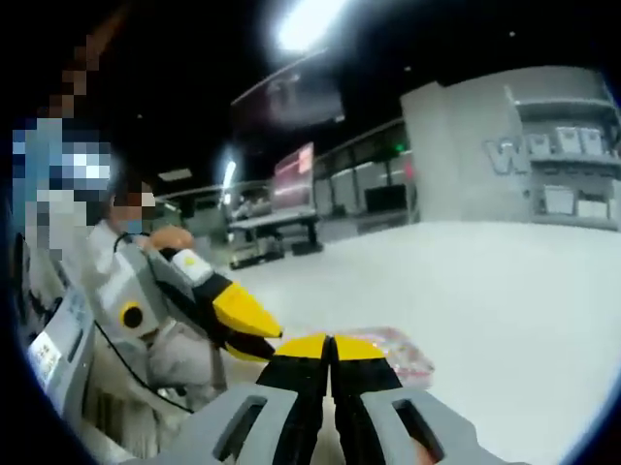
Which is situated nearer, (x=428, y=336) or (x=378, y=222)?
(x=428, y=336)

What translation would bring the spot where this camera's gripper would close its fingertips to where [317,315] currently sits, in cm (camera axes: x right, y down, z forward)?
(-1.8, 4.2, 13.0)

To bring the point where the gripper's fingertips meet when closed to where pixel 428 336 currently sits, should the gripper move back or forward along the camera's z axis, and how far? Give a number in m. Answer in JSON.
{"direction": "forward", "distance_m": 0.044}

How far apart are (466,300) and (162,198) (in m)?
5.10

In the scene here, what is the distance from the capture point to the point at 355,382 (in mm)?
62

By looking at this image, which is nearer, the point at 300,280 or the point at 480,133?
the point at 300,280

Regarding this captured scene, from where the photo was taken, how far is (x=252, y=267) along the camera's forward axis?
21.51 inches

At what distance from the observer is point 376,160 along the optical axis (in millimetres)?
3717

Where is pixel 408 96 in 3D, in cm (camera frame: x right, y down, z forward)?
(128.9, -220.5, 236.4)

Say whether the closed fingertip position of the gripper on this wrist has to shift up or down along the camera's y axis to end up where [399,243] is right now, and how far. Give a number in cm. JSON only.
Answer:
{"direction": "up", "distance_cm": 4.7}

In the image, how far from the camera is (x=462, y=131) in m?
2.03

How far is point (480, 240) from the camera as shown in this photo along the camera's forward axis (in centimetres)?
50.7

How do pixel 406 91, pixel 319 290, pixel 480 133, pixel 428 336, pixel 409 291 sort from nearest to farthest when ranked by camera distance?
pixel 428 336
pixel 409 291
pixel 319 290
pixel 480 133
pixel 406 91

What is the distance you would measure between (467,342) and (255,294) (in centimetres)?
33.3

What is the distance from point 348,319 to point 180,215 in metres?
4.59

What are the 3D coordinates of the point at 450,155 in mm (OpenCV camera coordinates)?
(1656, -1115, 2136)

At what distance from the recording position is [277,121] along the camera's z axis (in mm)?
705

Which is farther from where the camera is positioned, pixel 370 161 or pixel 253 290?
pixel 370 161

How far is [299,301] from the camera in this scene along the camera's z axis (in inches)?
12.06

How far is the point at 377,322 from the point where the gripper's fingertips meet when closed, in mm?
113

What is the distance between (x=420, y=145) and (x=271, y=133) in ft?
8.27

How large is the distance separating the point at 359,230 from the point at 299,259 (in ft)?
6.02

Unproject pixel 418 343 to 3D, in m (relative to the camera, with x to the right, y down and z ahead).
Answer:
(0.092, 0.099, 0.165)

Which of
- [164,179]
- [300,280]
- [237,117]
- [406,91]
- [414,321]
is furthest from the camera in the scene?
[164,179]

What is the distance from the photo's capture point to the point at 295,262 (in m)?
0.56

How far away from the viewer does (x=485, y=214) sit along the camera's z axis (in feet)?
6.67

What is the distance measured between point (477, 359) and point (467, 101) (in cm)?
322.2
